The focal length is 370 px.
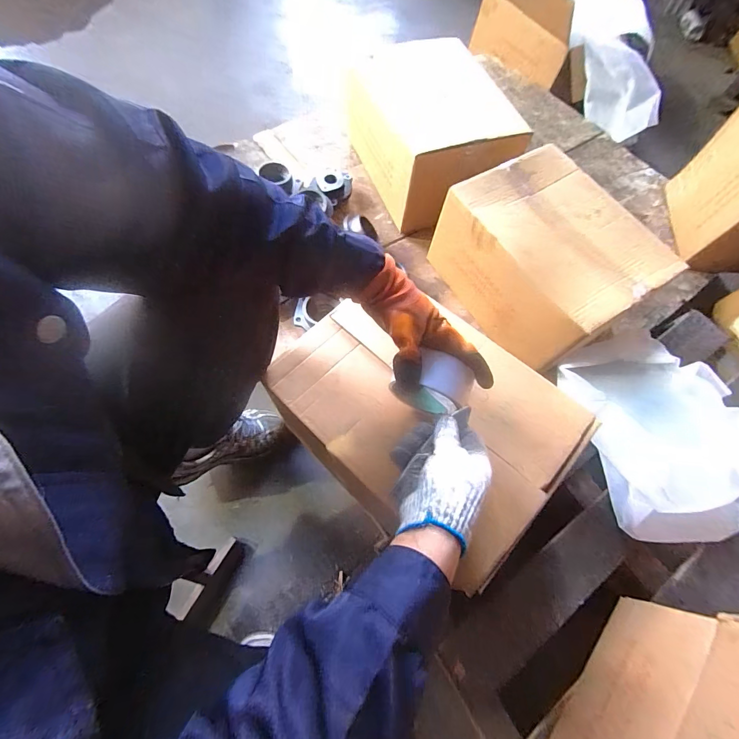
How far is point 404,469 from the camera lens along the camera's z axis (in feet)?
1.173

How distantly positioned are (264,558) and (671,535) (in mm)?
719

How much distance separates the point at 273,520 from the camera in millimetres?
737

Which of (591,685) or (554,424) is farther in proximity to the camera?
(591,685)

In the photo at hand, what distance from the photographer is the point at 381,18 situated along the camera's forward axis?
1534mm

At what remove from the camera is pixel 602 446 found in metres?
0.627

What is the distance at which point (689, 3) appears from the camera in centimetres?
162.2

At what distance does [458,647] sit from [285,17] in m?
1.979

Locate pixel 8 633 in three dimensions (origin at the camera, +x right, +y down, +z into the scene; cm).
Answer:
(-14.9, 10.9, 15.1)

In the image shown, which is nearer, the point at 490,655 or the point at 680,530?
the point at 490,655

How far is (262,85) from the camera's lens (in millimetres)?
1216

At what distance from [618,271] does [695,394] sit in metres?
0.255

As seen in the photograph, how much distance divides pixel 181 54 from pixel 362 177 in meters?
1.039

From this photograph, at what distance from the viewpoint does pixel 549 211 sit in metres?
0.702

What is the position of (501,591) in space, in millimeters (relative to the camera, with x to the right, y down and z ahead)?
(202, 342, 561)

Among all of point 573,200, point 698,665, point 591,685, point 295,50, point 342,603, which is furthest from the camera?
point 295,50

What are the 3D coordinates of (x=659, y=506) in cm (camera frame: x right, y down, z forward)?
(46.6, 22.0, 58.7)

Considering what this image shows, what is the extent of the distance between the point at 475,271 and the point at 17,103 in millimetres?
683

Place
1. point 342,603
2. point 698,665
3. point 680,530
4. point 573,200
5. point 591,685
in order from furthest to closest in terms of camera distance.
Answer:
point 573,200 > point 680,530 > point 591,685 > point 698,665 > point 342,603

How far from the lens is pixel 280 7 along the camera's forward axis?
1.403 metres

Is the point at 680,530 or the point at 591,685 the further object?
the point at 680,530

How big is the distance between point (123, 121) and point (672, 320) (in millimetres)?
1096

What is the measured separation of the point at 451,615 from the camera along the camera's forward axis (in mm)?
553
